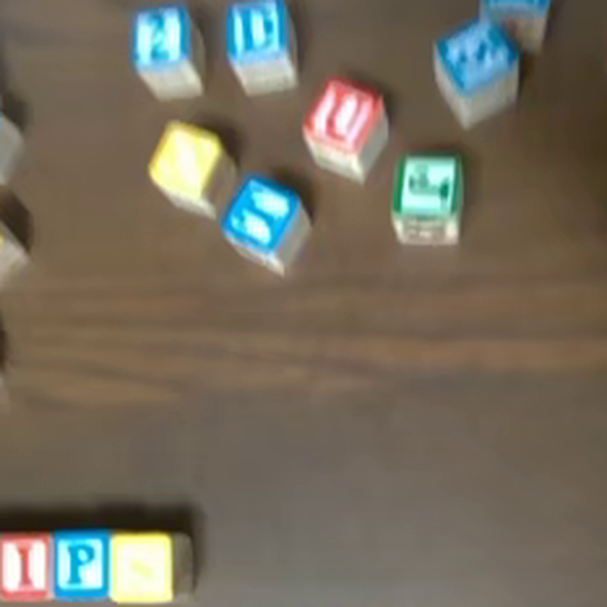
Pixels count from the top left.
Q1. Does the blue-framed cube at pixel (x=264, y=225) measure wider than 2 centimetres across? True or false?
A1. True.

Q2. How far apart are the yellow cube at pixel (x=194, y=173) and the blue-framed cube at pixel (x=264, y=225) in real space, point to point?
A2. ~4.8 centimetres.

